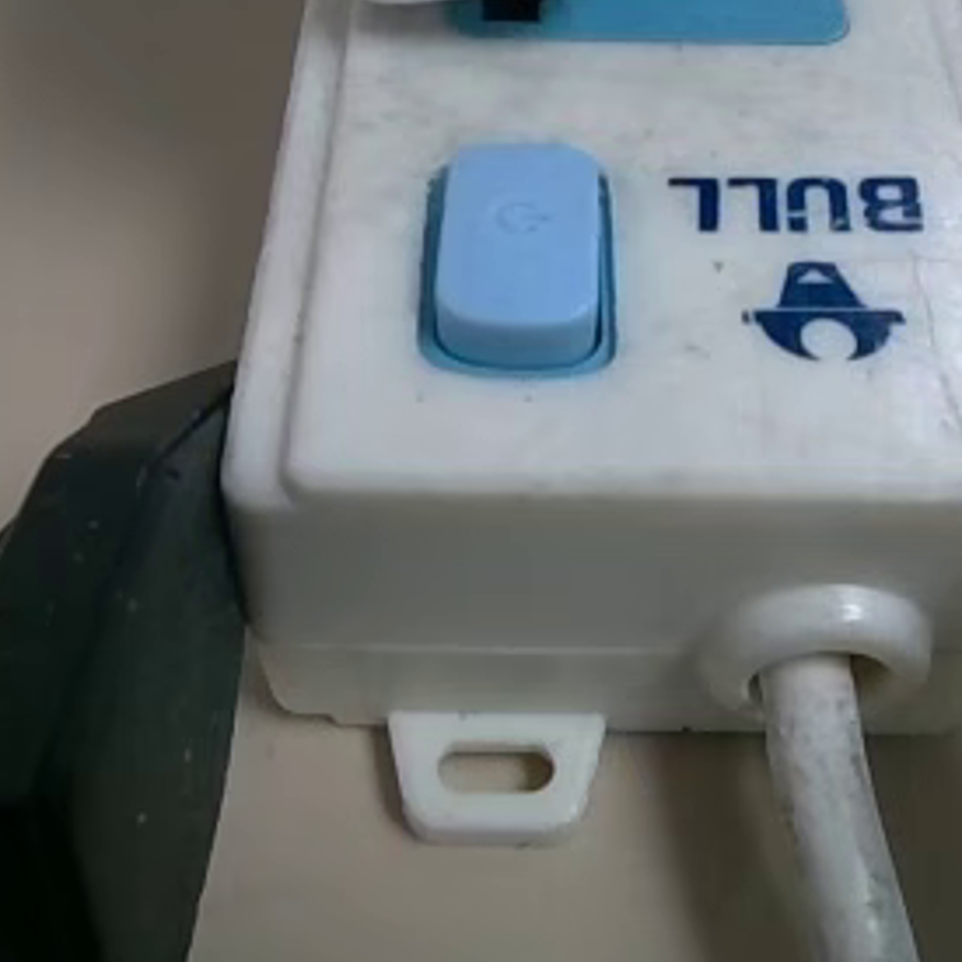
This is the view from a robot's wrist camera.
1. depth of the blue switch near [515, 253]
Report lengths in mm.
91 millimetres
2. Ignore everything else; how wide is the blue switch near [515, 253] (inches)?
0.5 inches
